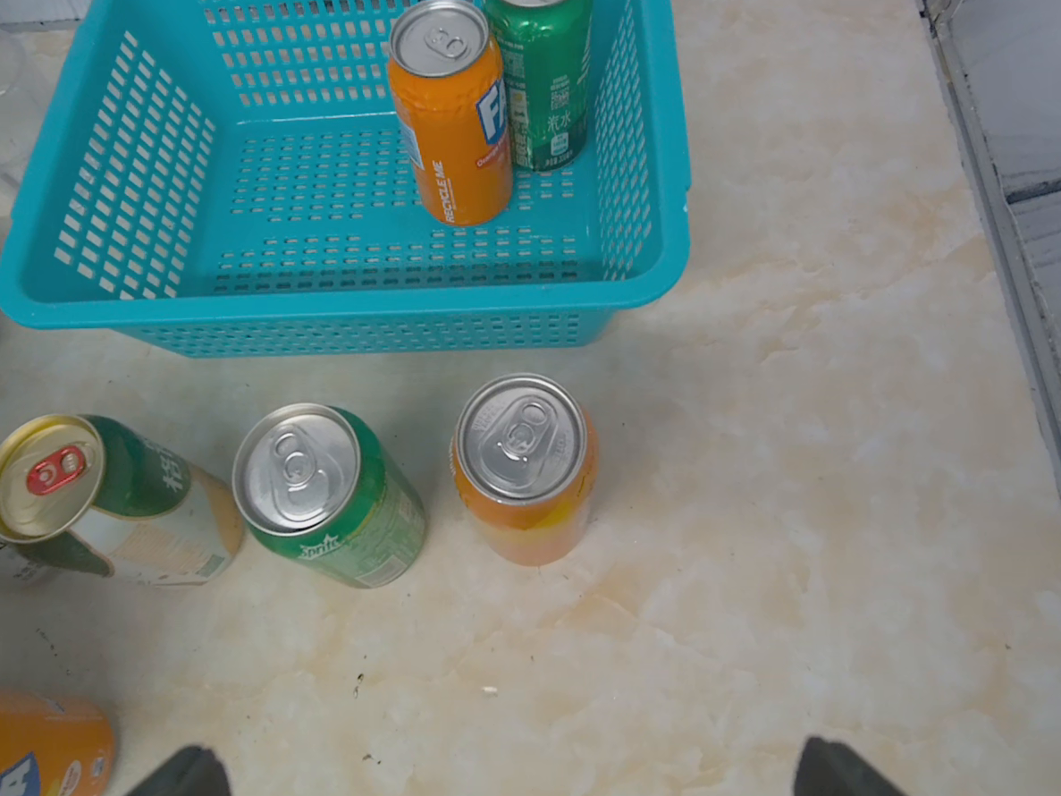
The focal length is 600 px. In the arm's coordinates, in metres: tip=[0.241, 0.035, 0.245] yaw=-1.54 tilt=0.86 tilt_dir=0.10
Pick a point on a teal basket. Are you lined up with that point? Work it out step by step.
Teal basket: at (224, 224)
Spot straight below the gripper: (552, 706)
Gap right in the picture ≈ -0.232 m
Gap up in the picture ≈ 0.290 m
Picture right, in the arm's axes = (cos(yaw), sin(yaw)) = (cos(-1.54), sin(-1.54)) = (0.031, -1.000)
Picture up, in the arm's axes = (-sin(yaw), cos(yaw)) = (1.000, 0.031)
Move = gap right × picture right + gap up × picture up = -0.232 × (0.031, -1.000) + 0.290 × (1.000, 0.031) = (0.283, 0.241) m
Goal = tip + move = (0.241, 0.035) + (0.283, 0.241) = (0.524, 0.276) m
Distance to move = √(0.283² + 0.241²) = 0.372 m
Lined up (within 0.02 m)? 0.372 ≥ 0.02, so no
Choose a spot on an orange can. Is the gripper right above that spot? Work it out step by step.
Orange can: at (445, 59)
Spot straight below the gripper: (552, 706)
Gap right in the picture ≈ -0.050 m
Gap up in the picture ≈ 0.290 m
Picture right, in the arm's axes = (cos(yaw), sin(yaw)) = (cos(-1.54), sin(-1.54)) = (0.031, -1.000)
Picture up, in the arm's axes = (-sin(yaw), cos(yaw)) = (1.000, 0.031)
Move = gap right × picture right + gap up × picture up = -0.050 × (0.031, -1.000) + 0.290 × (1.000, 0.031) = (0.288, 0.059) m
Goal = tip + move = (0.241, 0.035) + (0.288, 0.059) = (0.529, 0.094) m
Distance to move = √(0.288² + 0.059²) = 0.294 m
Lined up (within 0.02 m)? 0.294 ≥ 0.02, so no
